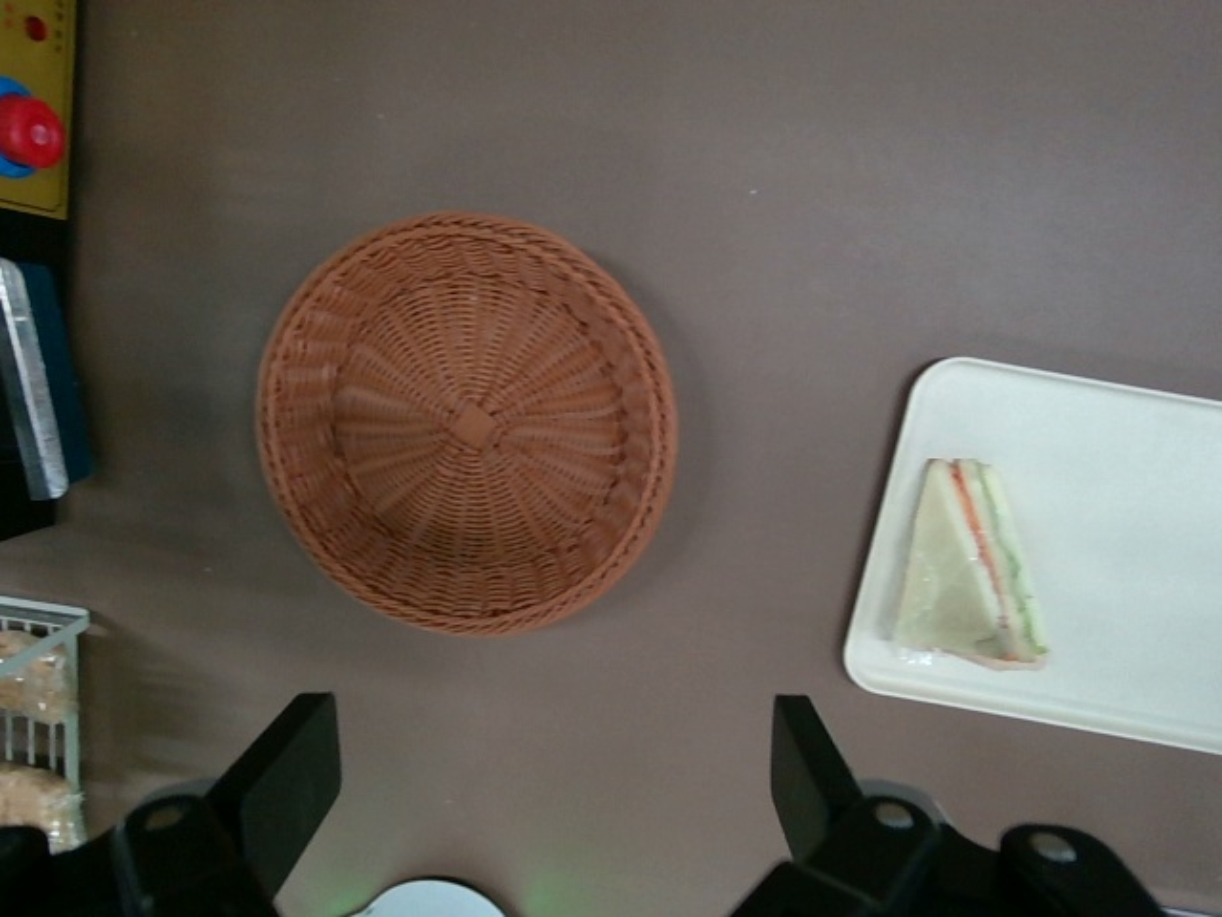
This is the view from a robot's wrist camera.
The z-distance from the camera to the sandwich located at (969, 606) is 55.9 centimetres.
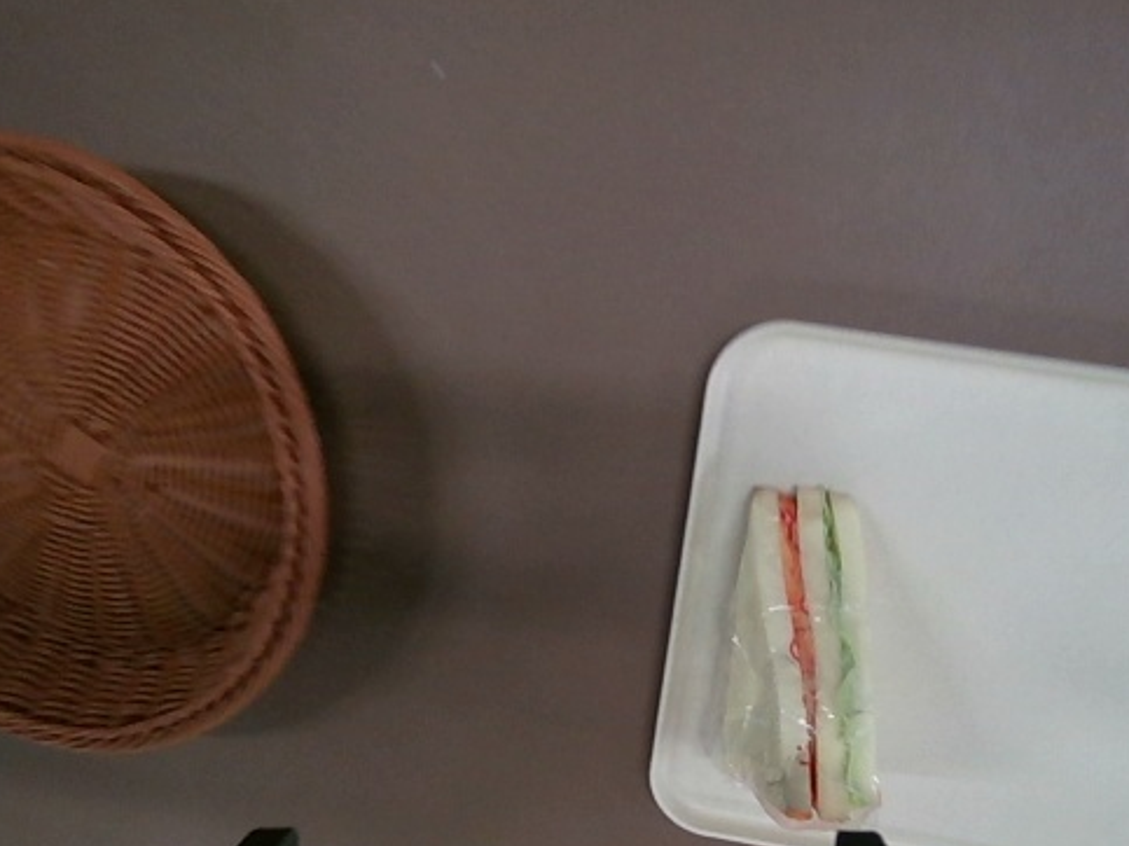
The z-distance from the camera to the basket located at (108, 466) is 45.3 centimetres.
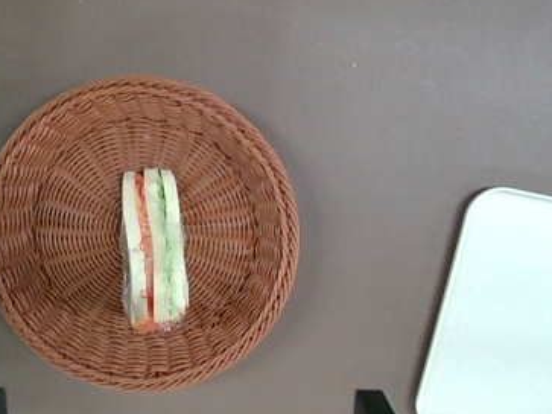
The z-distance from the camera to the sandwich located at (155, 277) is 48.9 centimetres.
